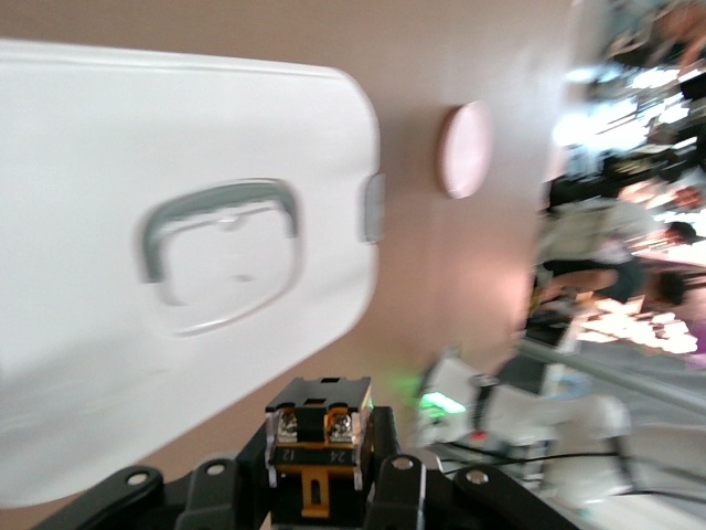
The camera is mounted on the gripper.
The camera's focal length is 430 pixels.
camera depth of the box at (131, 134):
0.225 meters
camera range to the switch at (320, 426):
0.121 meters
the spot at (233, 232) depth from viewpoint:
0.297 meters
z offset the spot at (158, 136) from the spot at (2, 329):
0.036 meters
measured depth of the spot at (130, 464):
0.268 meters
